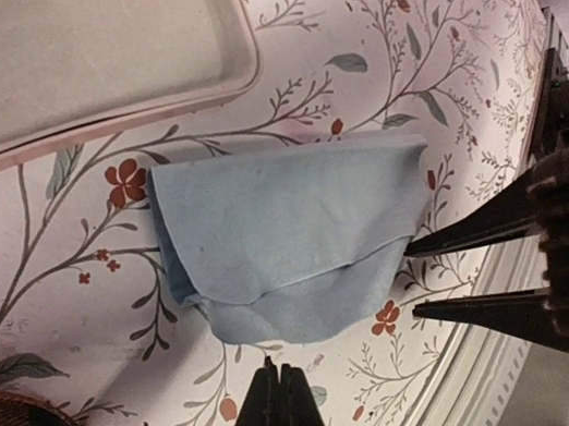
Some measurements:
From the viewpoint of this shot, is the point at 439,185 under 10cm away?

No

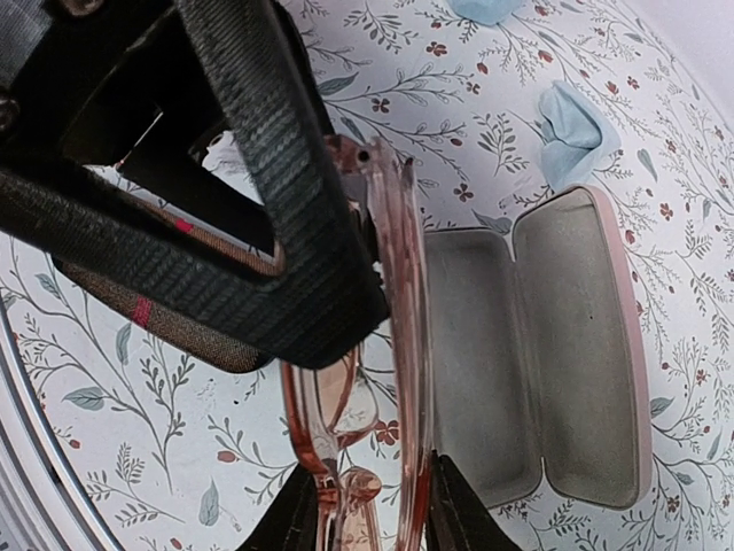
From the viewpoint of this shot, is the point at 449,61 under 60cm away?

Yes

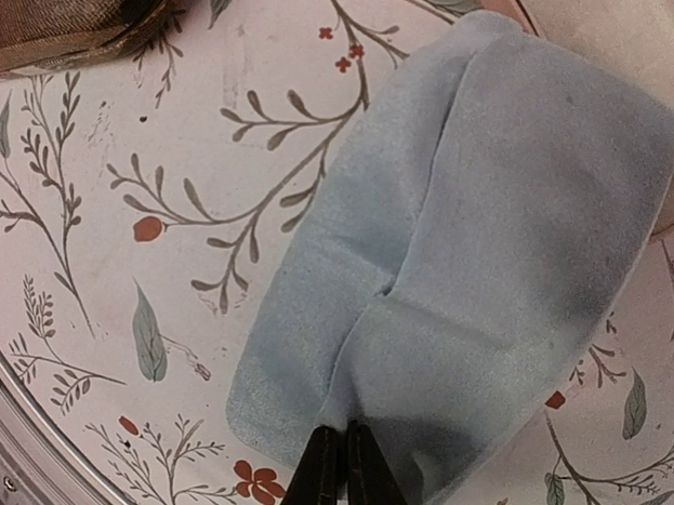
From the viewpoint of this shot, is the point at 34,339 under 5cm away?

No

